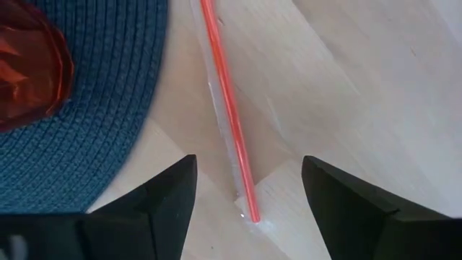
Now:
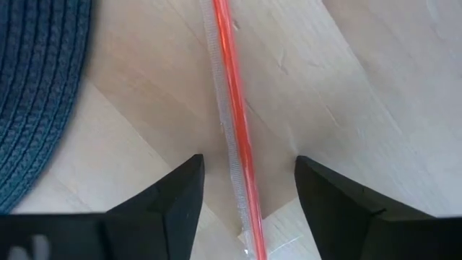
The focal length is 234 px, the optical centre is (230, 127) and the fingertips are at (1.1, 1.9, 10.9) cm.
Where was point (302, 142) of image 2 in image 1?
[282, 114]
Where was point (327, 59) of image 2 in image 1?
[298, 44]
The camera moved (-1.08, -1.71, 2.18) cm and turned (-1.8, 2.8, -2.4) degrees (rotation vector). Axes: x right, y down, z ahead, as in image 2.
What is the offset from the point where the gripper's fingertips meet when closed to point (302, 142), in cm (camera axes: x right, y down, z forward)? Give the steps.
Same point in image 1: (282, 114)
Lens distortion: small
With the camera's turn undone = (282, 114) rotated by (1.8, -2.8, 2.4) degrees = (271, 109)
Parallax in y = 109 - 142 = -33 px
Pixels from centre = 109 - 127 = -18 px
Depth = (focal length * move down - pixels from centre * move ahead) / parallax = (234 * (-1.71) - (-18) * 2.18) / (-33) = (-400.14 - (-39.24)) / (-33) = -360.9 / (-33) = 10.9 cm
Right of the camera = (x - centre x) * depth / focal length = (302 - 230) * 10.9 / 234 = 3.4 cm
Down from the camera = (y - centre y) * depth / focal length = (142 - 127) * 10.9 / 234 = 0.7 cm
From the fingertips = (right, down, depth) - fingertips = (3.4, 0.7, 10.9) - (1.1, 1.9, 10.9) = (2.3, -1.2, 0.0) cm
Would the fingertips close on that exact spot? maybe
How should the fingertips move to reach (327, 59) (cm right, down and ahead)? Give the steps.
Same point in image 1: (298, 44)
Lens distortion: small
With the camera's turn undone = (298, 44) rotated by (1.8, -2.8, 2.4) degrees = (290, 39)
Parallax in x = 290 - 327 = -37 px
Pixels from centre = 290 - 230 = 60 px
Depth = (focal length * move right - pixels from centre * move ahead) / parallax = (234 * (-1.08) - 60 * 2.18) / (-37) = (-252.72 - 130.8) / (-37) = -383.52 / (-37) = 10.4 cm
Right of the camera = (x - centre x) * depth / focal length = (327 - 230) * 10.4 / 234 = 4.3 cm
Down from the camera = (y - centre y) * depth / focal length = (59 - 127) * 10.4 / 234 = -3.0 cm
From the fingertips = (right, down, depth) - fingertips = (4.3, -3.0, 10.4) - (1.1, 1.9, 10.9) = (3.2, -4.9, -0.5) cm
Would the fingertips close on that exact spot? no
